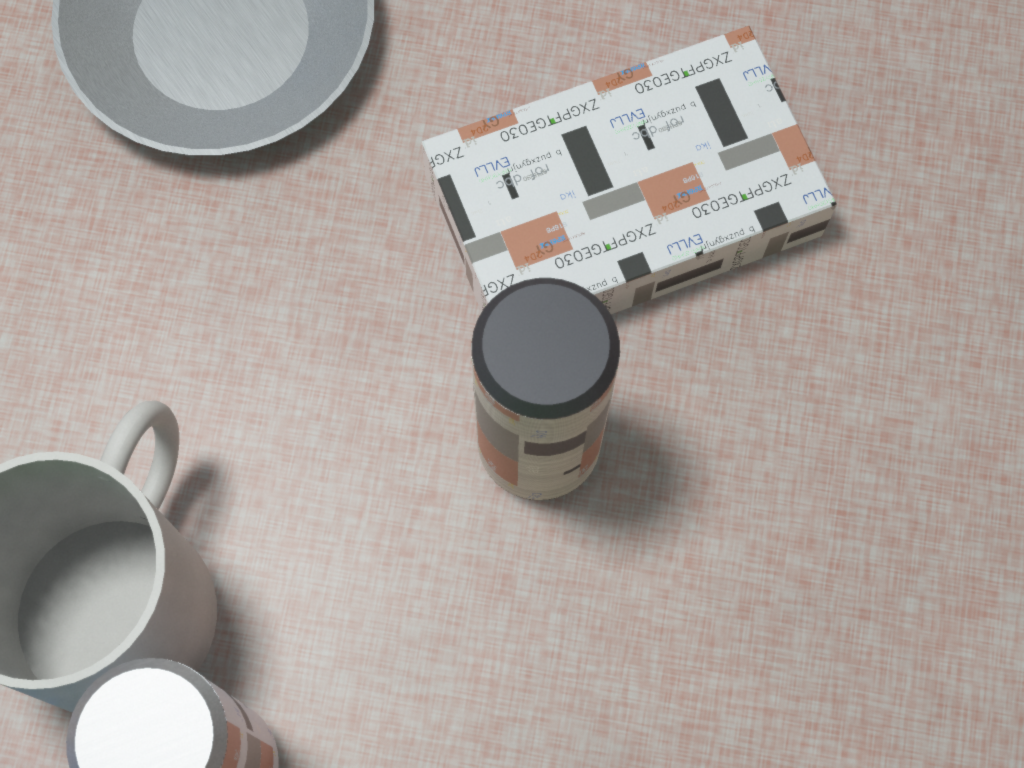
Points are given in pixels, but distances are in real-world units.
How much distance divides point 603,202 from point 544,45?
0.346 feet

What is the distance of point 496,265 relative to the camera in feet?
2.233

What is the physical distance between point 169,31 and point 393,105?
0.111m

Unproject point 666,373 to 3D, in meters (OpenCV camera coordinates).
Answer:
(0.068, -0.005, 0.705)

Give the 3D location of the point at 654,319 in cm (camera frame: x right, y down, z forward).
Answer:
(6.3, -2.9, 71.3)

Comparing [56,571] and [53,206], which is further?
[53,206]

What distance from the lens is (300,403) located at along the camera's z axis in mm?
701

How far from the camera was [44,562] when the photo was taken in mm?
675

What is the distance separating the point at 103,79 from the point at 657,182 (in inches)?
10.08

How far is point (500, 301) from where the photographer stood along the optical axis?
0.572 m

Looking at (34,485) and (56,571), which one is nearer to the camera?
(34,485)

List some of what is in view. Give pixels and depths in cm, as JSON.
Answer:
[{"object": "can", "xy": [543, 385], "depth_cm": 56.3}]

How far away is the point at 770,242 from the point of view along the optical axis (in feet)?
2.309

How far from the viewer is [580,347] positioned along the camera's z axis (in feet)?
1.861

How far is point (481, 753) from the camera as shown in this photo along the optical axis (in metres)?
0.657

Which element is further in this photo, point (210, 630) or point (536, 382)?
point (210, 630)

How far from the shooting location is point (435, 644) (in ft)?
2.198

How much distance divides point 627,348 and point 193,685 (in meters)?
0.262
